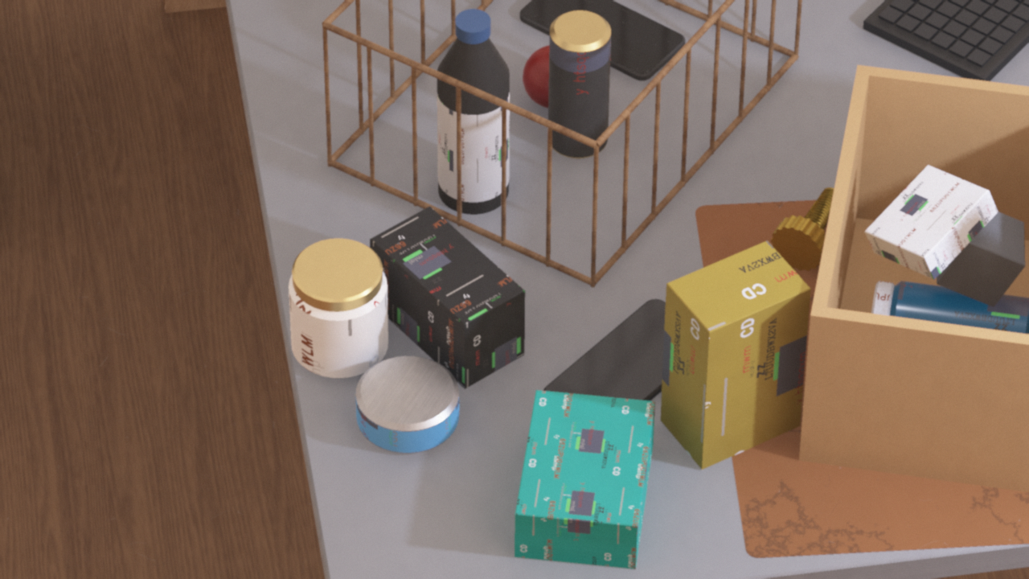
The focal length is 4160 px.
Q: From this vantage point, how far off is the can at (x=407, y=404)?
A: About 3.40 meters
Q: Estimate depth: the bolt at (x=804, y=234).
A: About 3.53 meters
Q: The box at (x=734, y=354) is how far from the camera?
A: About 3.32 meters
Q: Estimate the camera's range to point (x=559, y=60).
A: About 3.58 meters
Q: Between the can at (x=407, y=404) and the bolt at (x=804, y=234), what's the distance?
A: About 0.38 meters
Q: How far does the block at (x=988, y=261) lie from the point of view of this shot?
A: About 3.40 meters
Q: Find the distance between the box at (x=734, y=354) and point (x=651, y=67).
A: About 0.49 meters
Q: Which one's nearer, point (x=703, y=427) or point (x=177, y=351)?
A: Point (x=703, y=427)
